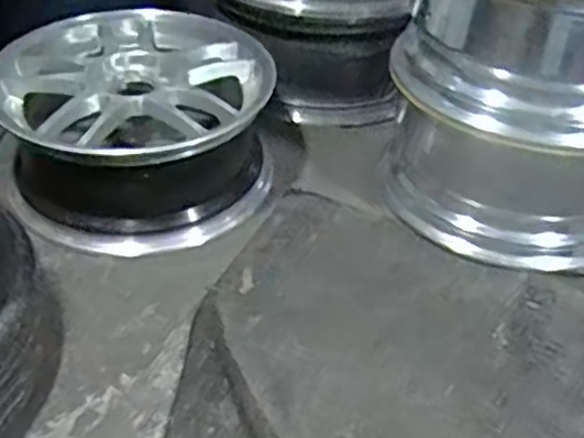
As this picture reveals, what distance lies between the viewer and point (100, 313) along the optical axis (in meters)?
1.092

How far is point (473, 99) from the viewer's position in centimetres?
115.8

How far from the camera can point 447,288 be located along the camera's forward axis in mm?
1109

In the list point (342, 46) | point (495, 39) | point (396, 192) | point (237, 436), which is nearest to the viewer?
point (237, 436)

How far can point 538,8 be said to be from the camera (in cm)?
101.2

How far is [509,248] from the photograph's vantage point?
1.189 m

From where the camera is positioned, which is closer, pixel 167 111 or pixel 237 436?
pixel 237 436

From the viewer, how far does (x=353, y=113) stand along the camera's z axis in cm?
149.6

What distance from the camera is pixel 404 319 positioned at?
1.055 m

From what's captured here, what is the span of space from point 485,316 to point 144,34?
76.5cm

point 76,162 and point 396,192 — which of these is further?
point 396,192

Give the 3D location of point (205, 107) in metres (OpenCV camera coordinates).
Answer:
(-0.143, -0.184, 1.220)

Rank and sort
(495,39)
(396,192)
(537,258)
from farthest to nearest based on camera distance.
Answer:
(396,192), (537,258), (495,39)

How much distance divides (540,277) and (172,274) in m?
0.565

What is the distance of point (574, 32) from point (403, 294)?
0.443 metres

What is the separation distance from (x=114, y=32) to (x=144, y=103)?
0.982ft

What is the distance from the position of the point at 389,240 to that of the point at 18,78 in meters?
0.667

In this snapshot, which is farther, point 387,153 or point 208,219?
point 387,153

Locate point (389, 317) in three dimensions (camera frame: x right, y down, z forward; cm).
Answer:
(14.0, 14.0, 105.7)

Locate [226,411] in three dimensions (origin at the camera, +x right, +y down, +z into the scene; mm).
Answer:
(-82, 239, 931)

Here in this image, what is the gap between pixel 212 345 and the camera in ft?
3.305

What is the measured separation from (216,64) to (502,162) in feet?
1.660

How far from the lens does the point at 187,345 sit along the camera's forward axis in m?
1.012
